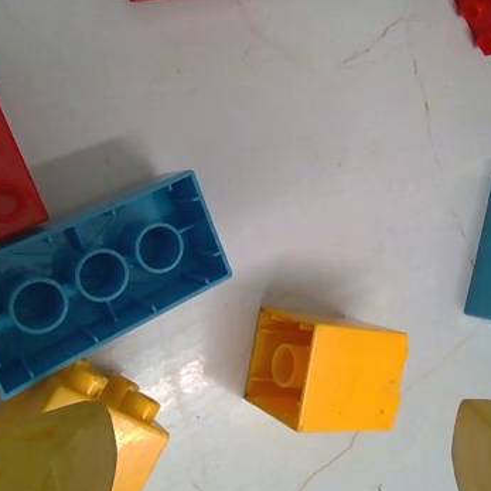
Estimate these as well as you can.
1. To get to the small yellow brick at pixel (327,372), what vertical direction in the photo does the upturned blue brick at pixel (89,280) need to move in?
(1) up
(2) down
(2)
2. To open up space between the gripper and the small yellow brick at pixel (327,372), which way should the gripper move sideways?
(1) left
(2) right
(1)
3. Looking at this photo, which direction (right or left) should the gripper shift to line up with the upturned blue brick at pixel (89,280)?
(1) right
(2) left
(2)
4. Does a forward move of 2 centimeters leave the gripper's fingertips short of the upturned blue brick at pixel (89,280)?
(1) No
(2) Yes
(2)
